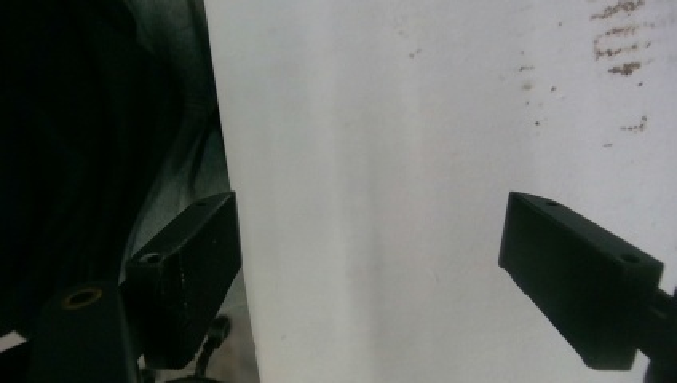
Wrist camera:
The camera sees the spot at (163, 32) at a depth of 0.32 m.
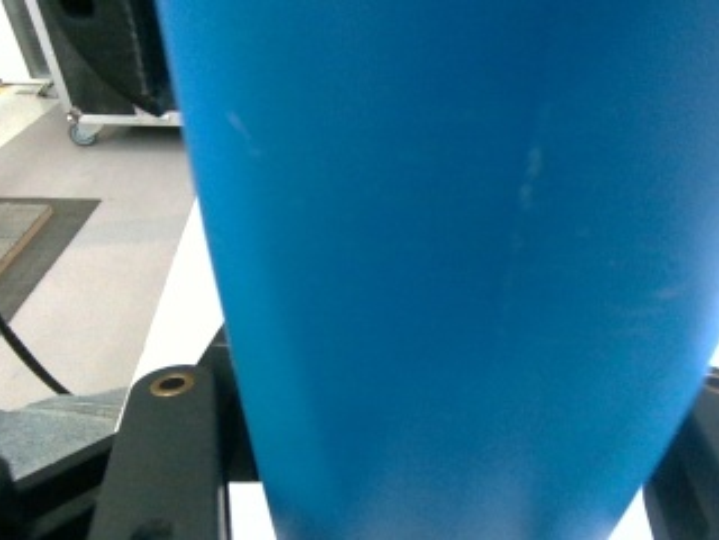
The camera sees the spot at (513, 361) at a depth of 0.05 m.
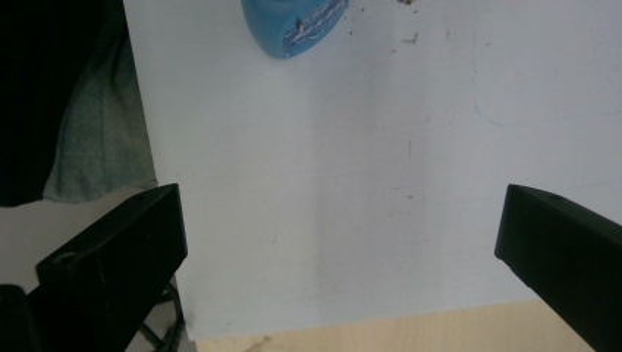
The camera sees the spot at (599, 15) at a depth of 0.29 m.
